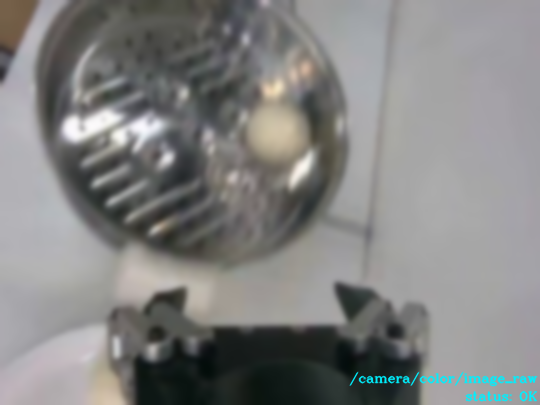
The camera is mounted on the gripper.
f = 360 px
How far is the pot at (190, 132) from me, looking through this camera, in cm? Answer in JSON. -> {"result_cm": 39.7}
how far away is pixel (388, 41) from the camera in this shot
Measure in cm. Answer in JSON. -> {"result_cm": 74.6}
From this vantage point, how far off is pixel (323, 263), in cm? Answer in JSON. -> {"result_cm": 58.5}
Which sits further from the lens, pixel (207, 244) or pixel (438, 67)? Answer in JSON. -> {"result": "pixel (438, 67)"}
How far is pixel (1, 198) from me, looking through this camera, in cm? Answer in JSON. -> {"result_cm": 44.0}
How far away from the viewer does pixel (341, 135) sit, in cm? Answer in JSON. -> {"result_cm": 37.8}
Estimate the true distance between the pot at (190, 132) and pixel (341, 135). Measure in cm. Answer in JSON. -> {"result_cm": 16.2}
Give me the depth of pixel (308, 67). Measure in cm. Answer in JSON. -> {"result_cm": 41.1}
